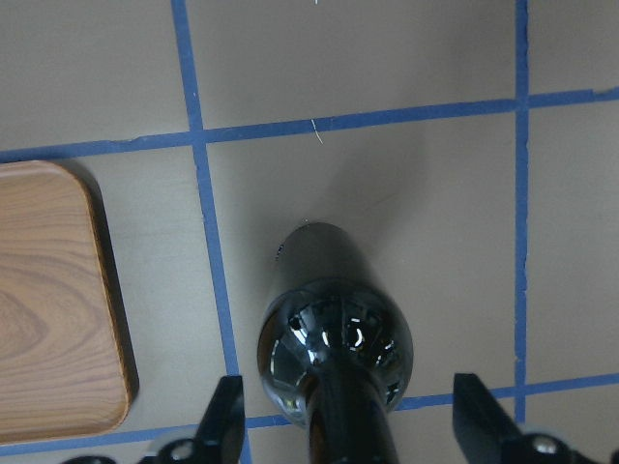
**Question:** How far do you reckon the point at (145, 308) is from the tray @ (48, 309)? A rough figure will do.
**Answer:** About 3 inches.

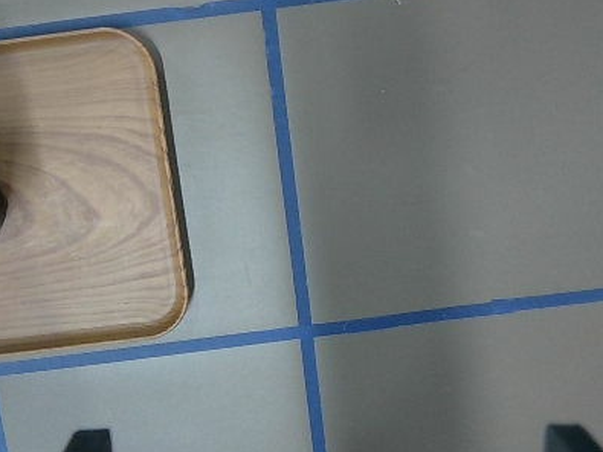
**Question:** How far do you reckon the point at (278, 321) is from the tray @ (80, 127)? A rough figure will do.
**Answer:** About 8 inches.

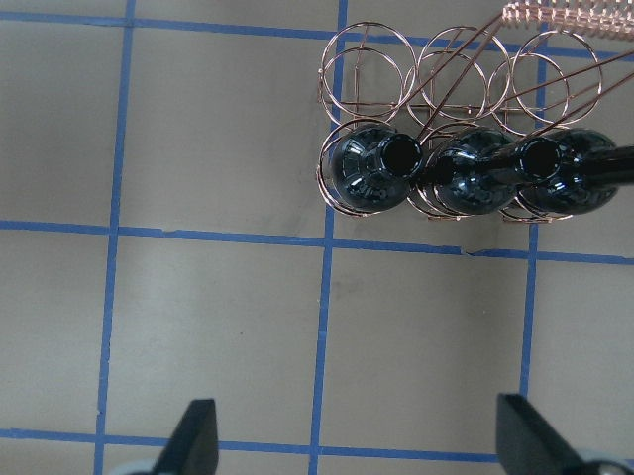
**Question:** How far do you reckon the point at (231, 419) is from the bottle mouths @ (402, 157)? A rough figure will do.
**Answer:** About 15 inches.

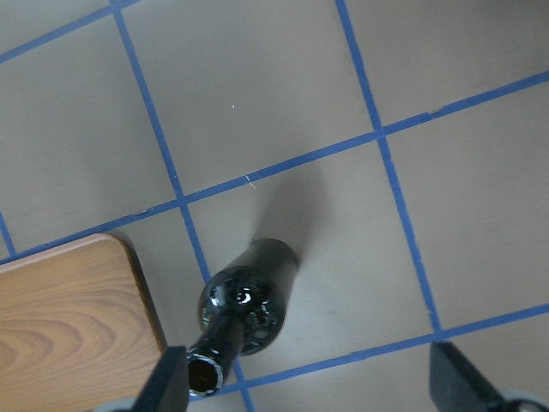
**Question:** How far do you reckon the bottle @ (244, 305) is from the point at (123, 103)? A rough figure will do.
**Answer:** About 12 inches.

